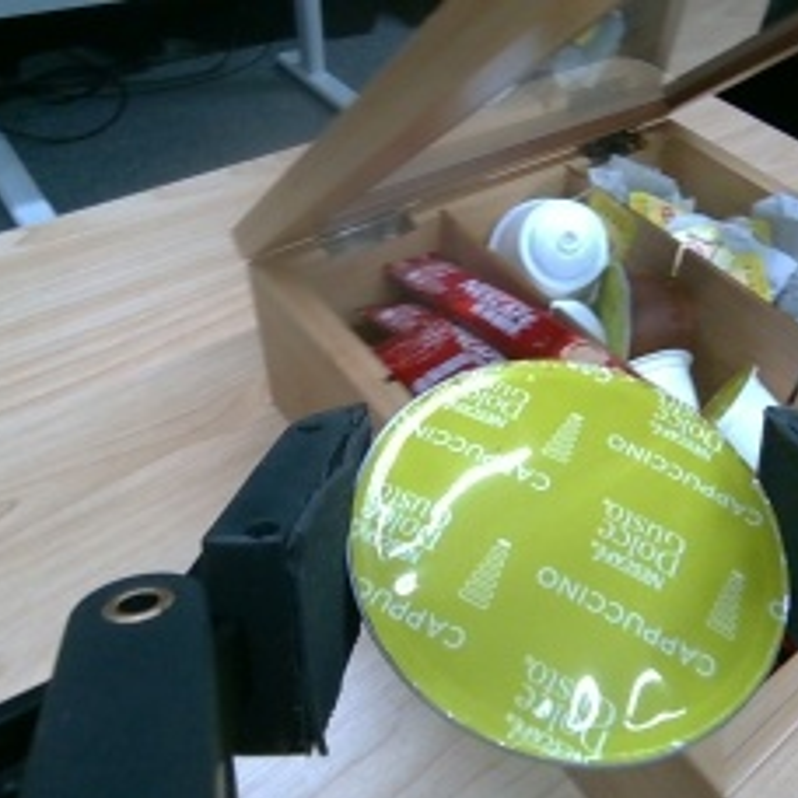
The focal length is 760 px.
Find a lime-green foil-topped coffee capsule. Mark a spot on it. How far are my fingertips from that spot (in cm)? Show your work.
Where the fingertips would meet: pixel (554, 470), depth ≈ 11.4 cm
Lime-green foil-topped coffee capsule: pixel (568, 579), depth ≈ 7.5 cm
Ahead = object depth - fingertip depth = 7.5 - 11.4 = -3.9 cm
Right of the fingertips ≈ -0.2 cm
Down from the fingertips ≈ 0.8 cm
Distance = √(ahead² + right² + down²) = √((-3.9)² + (-0.2)² + 0.8²) = 4.0 cm
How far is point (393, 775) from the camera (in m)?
0.23
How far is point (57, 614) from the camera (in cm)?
25.8
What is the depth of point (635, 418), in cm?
8.8
